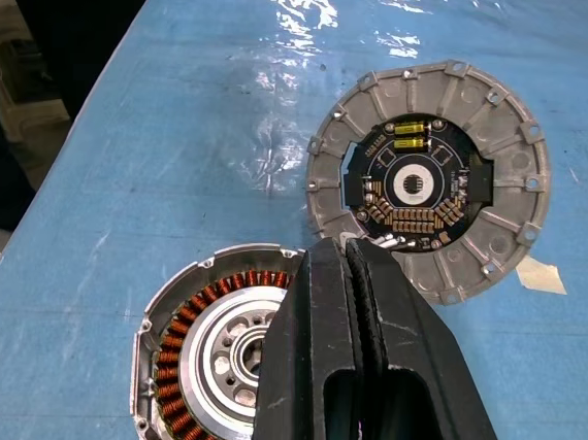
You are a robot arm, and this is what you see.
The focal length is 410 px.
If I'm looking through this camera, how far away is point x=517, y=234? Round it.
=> 14cm.
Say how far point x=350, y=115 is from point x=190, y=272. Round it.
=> 9cm.
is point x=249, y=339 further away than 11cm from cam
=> Yes.
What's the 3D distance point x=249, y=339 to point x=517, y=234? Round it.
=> 10cm.
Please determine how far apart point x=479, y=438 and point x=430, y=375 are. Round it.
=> 1cm.
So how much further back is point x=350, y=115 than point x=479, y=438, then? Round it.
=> 11cm.
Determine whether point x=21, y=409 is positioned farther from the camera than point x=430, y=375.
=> Yes.
